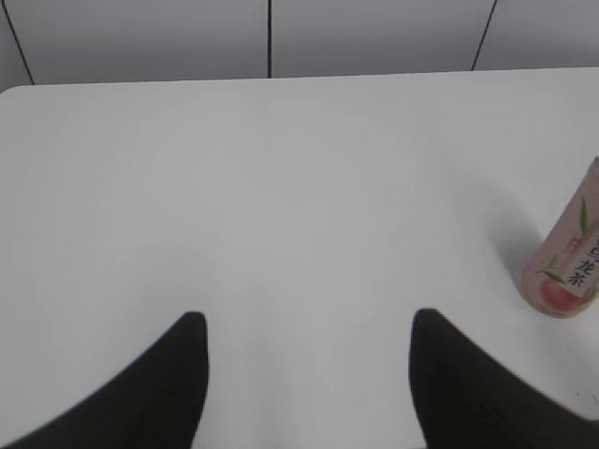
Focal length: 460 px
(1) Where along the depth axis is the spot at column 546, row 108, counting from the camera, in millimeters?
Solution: Close to 703 mm.
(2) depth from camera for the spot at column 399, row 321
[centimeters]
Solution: Maybe 42.3 cm.
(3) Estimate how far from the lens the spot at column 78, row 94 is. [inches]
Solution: Maybe 26.7 in.
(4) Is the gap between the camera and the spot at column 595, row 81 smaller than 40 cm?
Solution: No
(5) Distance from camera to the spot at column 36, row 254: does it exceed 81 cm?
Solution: No
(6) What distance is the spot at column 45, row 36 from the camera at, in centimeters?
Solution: I'd estimate 72.1 cm.
